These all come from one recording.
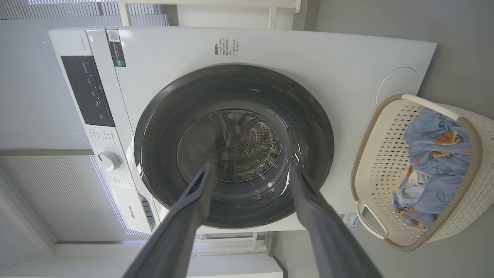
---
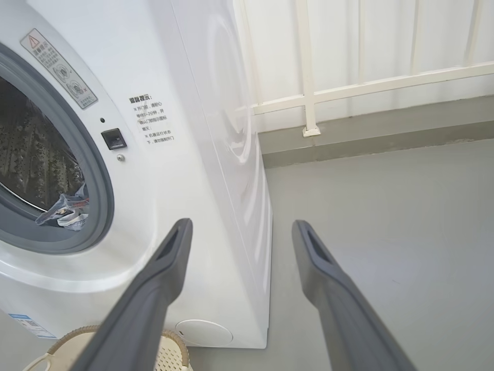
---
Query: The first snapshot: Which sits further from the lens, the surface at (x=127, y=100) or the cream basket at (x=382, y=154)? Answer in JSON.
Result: {"answer": "cream basket at (x=382, y=154)"}
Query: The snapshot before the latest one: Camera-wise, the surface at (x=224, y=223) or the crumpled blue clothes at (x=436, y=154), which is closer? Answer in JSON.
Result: {"answer": "crumpled blue clothes at (x=436, y=154)"}
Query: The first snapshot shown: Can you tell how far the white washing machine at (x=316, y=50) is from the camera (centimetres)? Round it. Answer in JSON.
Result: {"answer_cm": 36}
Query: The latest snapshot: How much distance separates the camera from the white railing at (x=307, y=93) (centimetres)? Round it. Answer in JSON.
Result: {"answer_cm": 95}
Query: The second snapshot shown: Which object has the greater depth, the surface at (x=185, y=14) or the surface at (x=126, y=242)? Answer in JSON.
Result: {"answer": "surface at (x=126, y=242)"}
